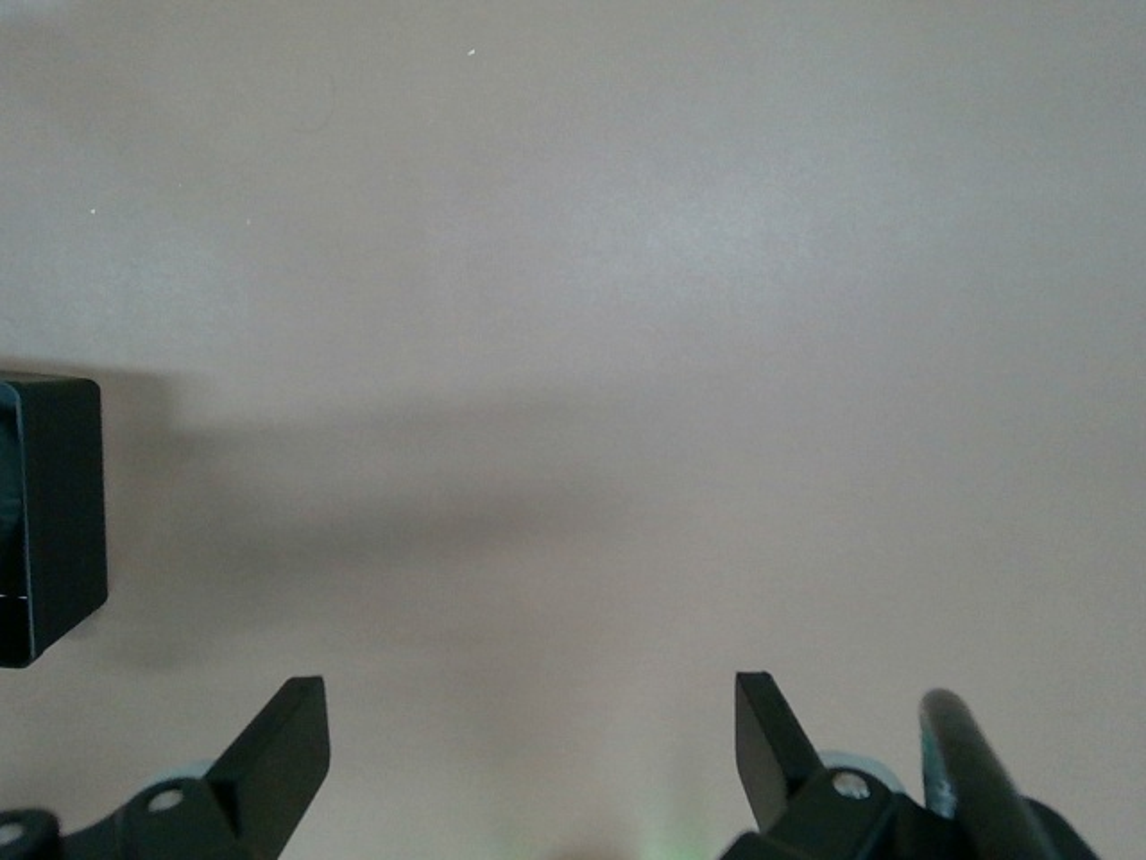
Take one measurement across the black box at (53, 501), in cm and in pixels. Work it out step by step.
Real span: about 23.1 cm
Edge pixels: (53, 377), (53, 642)
Apparent span = 642 - 377 = 265 px
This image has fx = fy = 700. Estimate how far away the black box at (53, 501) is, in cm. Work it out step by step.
Distance from the camera = focal length * real span / apparent span = 700 * 23.1 / 265 = 61.0 cm
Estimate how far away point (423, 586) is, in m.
0.66
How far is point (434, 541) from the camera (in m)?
0.65
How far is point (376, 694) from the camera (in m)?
0.68
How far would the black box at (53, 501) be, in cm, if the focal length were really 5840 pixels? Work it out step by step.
Distance from the camera = focal length * real span / apparent span = 5840 * 23.1 / 265 = 509.1 cm
